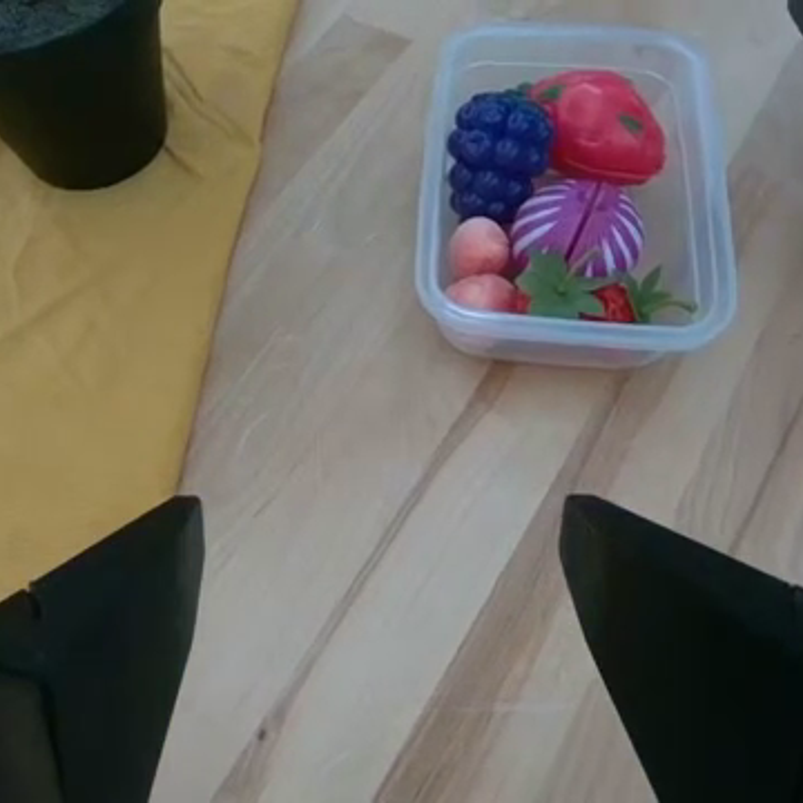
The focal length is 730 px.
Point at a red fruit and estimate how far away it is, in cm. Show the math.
Pixel: (607, 148)
Opposite edges: (554, 143), (652, 112)
Span in pixels = √((652 - 554)² + (143 - 112)²) = 103 px
Real span ≈ 4.7 cm
Depth = focal length × real span / span in pixels = 730 × 4.7 / 103 = 33.3 cm
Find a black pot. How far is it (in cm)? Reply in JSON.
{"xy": [65, 92], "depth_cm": 31.3}
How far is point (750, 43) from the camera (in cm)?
40.1
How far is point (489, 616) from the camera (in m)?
0.273
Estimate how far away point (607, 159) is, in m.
0.323
